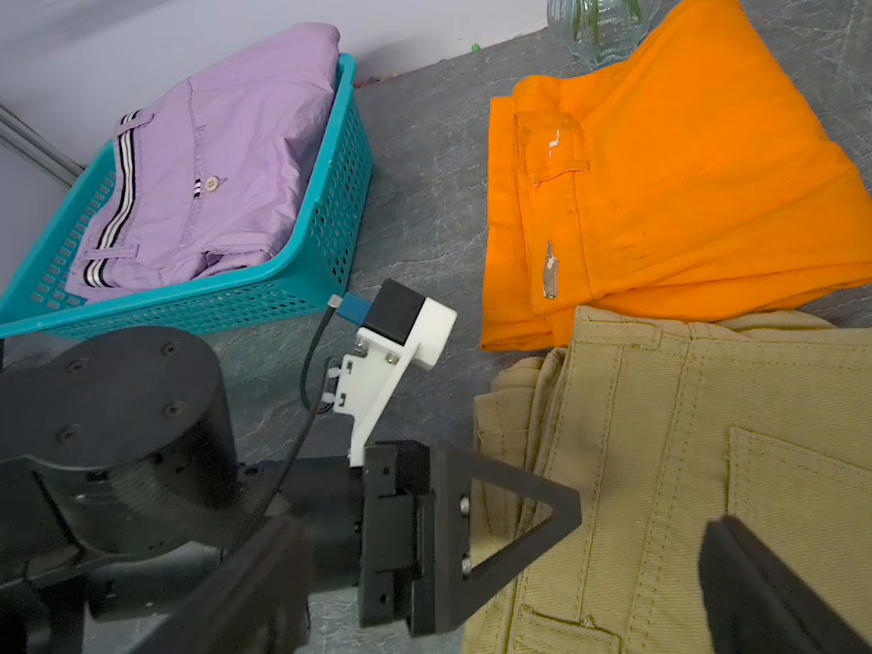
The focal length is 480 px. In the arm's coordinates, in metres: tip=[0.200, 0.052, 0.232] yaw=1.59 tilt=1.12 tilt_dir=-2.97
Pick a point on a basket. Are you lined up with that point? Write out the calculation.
Basket: at (277, 295)
Where the gripper would land if it went straight down: (610, 621)
Error right in the picture: about -0.244 m
Error up in the picture: about 0.215 m
Picture right, in the arm's axes = (cos(yaw), sin(yaw)) = (cos(1.59), sin(1.59)) = (-0.019, 1.000)
Picture up, in the arm's axes = (-sin(yaw), cos(yaw)) = (-1.000, -0.019)
Move = error right * picture right + error up * picture up = -0.244 * (-0.019, 1.000) + 0.215 * (-1.000, -0.019) = (-0.210, -0.248) m
New position = tip + move = (0.200, 0.052) + (-0.210, -0.248) = (-0.010, -0.196) m
Length of the move = sqrt((-0.210)^2 + (-0.248)^2) = 0.325 m
Lined up (within 0.02 m)? 0.325 >= 0.02, so no
